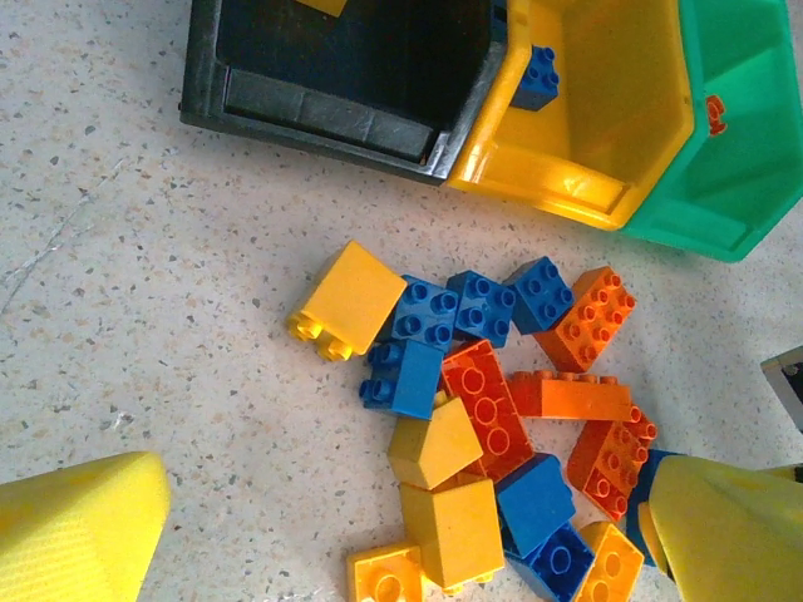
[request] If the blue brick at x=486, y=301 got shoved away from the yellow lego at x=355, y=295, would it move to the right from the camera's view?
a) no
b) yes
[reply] b) yes
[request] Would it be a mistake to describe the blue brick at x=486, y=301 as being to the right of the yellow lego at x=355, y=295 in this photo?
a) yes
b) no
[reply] b) no
